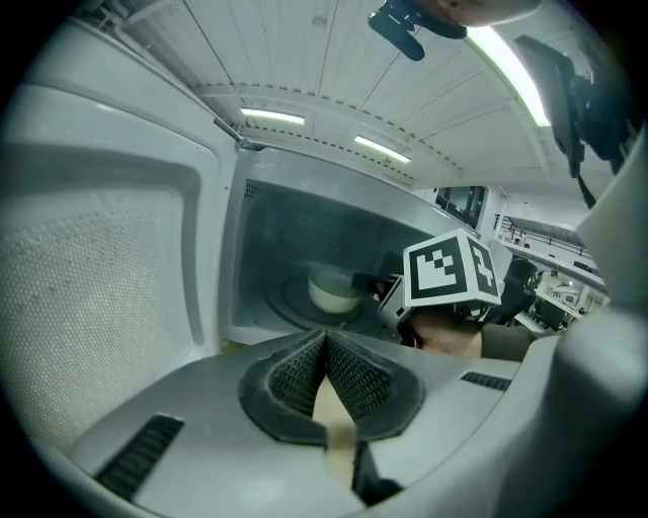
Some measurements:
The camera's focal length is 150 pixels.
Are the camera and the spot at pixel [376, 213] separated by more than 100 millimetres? yes
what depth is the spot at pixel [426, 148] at around 228.4 centimetres
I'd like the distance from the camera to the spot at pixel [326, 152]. around 385.1 centimetres
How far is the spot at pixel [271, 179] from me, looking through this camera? around 13.1 centimetres
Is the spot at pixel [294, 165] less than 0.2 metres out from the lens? yes
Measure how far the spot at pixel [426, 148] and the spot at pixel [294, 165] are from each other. around 360.9 centimetres
